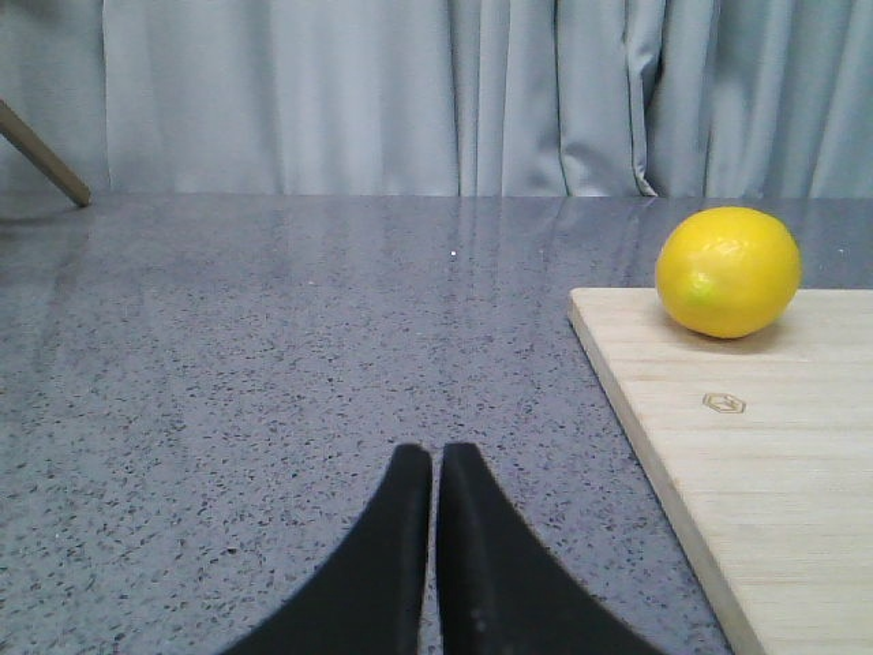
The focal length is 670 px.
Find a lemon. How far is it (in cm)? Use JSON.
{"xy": [729, 266], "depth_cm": 31.8}
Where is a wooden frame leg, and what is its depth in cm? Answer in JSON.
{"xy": [22, 137], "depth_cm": 55.8}
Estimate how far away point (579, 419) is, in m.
0.310
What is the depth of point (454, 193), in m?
0.732
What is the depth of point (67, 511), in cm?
24.9
